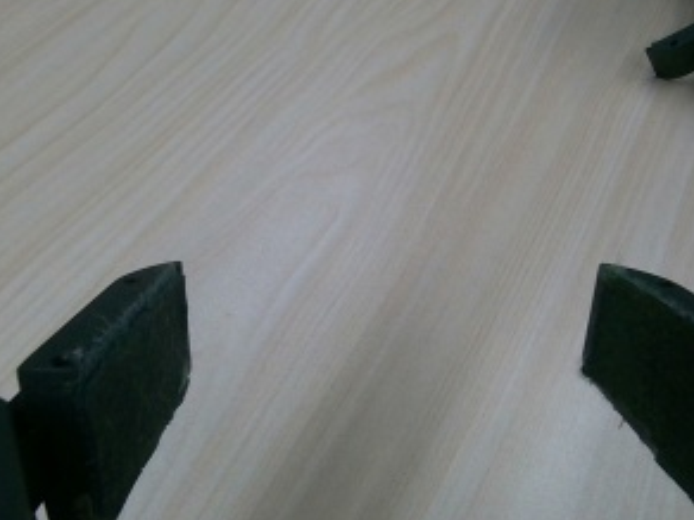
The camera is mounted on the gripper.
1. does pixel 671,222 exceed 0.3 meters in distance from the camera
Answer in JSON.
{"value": false}
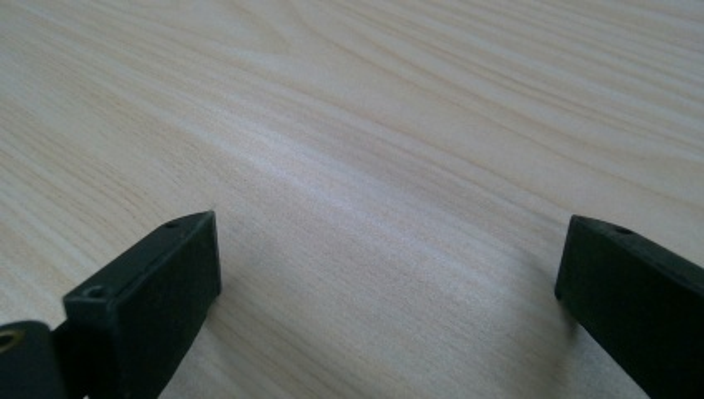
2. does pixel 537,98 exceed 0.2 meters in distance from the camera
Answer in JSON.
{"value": false}
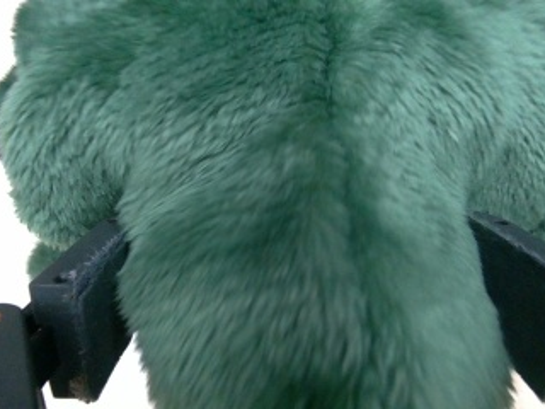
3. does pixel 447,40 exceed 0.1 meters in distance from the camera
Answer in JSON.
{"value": false}
